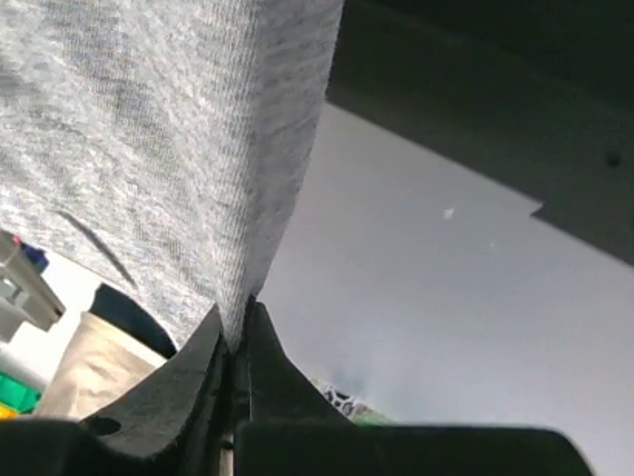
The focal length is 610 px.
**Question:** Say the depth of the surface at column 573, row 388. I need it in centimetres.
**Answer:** ~33.2 cm.

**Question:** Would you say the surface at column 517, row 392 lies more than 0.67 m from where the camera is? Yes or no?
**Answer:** No.

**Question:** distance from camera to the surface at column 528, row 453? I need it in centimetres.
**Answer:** ~3.4 cm.

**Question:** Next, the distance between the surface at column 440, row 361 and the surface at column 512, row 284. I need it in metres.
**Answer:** ~0.132 m.

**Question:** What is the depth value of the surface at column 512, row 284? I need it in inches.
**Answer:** ~10.4 in.

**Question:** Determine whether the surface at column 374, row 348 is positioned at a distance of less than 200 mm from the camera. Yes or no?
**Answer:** No.

